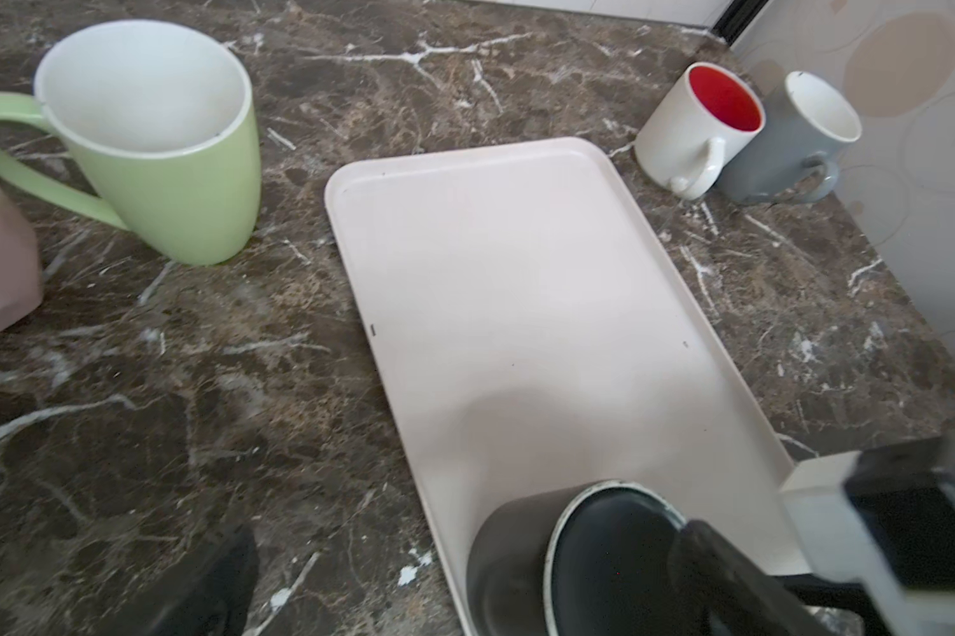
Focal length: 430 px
[request] If I want the fingers aimed exactly at the handle at [686, 189], how do I shift them without going forward?
[reply] Right by 8.2 inches, up by 0.1 inches
[request] What lateral offset separates the tray at [559, 372] from the gripper's fingertips?
[reply] Right by 2.9 inches
[request] From the camera, how far is the handle at [686, 189]?
[reply] 15.3 inches
